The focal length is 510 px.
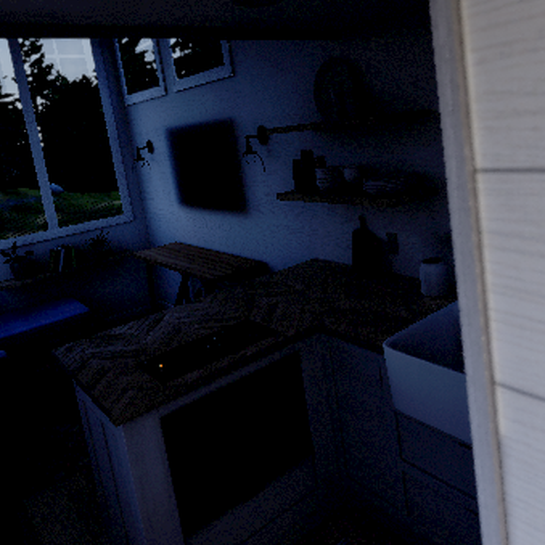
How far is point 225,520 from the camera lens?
8.52ft

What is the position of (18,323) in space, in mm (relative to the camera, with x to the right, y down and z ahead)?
(-2329, 415, 5493)

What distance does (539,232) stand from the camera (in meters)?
0.42

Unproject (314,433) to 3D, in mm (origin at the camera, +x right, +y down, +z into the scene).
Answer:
(239, 799, 2797)

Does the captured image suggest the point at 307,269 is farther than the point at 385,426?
Yes

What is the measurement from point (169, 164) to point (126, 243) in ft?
4.46

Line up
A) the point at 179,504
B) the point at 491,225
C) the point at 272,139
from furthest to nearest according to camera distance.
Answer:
the point at 272,139 > the point at 179,504 > the point at 491,225

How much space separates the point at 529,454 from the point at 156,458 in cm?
203

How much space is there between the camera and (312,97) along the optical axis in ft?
11.0

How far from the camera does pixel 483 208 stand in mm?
465

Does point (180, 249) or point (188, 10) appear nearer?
point (188, 10)

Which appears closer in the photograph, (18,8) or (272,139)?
(18,8)

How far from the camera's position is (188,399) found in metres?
2.38

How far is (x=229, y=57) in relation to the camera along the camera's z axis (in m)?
4.03

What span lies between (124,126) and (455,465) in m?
5.42

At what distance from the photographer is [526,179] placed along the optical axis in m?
0.42

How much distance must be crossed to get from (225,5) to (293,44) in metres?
1.36

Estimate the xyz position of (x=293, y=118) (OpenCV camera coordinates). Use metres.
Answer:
(0.16, -1.12, 3.59)

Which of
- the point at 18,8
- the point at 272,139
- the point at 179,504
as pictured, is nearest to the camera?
the point at 18,8

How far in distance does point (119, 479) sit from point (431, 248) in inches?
73.7

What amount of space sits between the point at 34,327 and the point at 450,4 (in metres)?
5.47

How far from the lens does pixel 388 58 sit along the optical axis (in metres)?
2.70

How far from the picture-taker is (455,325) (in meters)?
2.49
